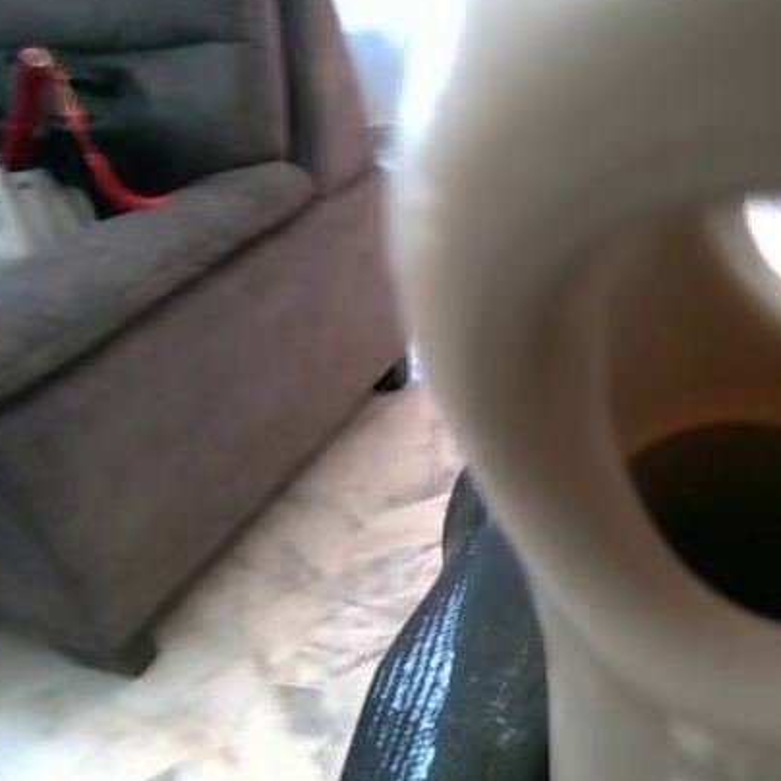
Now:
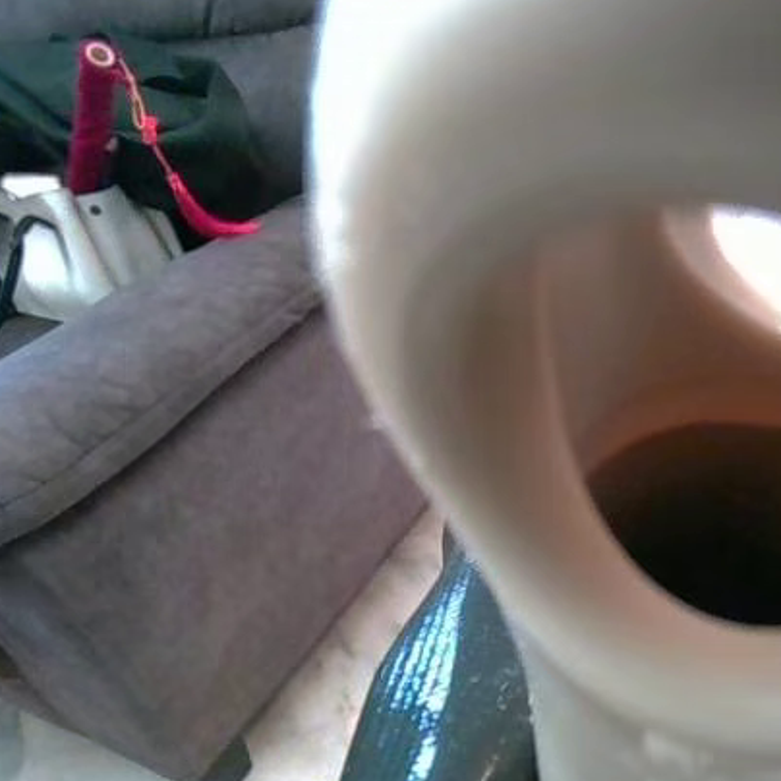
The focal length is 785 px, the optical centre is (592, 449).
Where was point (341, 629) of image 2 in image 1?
[239, 550]
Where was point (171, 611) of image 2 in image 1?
[93, 492]
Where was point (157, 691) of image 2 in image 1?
[81, 559]
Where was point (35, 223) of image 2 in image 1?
out of view
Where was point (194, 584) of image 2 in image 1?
[112, 473]
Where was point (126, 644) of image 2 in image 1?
[56, 514]
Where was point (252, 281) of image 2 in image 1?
[160, 239]
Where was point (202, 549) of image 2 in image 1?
[118, 446]
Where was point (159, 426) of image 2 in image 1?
[85, 339]
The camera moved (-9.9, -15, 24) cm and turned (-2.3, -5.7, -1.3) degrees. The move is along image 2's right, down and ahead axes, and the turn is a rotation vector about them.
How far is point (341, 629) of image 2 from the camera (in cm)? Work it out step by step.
Match in image 1: (239, 550)
Lens distortion: small
Without the rotation = (239, 550) rotated by (2.3, 5.7, 1.3) degrees = (329, 508)
Disparity in y = 508 - 629 = -121 px
Pixels from centre = 508 - 449 = 59 px
Depth = (focal length · move down - pixels from centre · move ahead) / disparity = (785 · (-15) - 59 · 24) / (-121) = (-11775 - 1416) / (-121) = -13191 / (-121) = 109.0 cm
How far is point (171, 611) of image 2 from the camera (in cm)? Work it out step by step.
Match in image 1: (93, 492)
Lens distortion: small
Without the rotation = (93, 492) rotated by (2.3, 5.7, 1.3) degrees = (196, 449)
Disparity in y = 449 - 611 = -162 px
Pixels from centre = 449 - 449 = 0 px
Depth = (focal length · move down - pixels from centre · move ahead) / disparity = (785 · (-15) - 0 · 24) / (-162) = (-11775 - 0) / (-162) = -11775 / (-162) = 72.7 cm
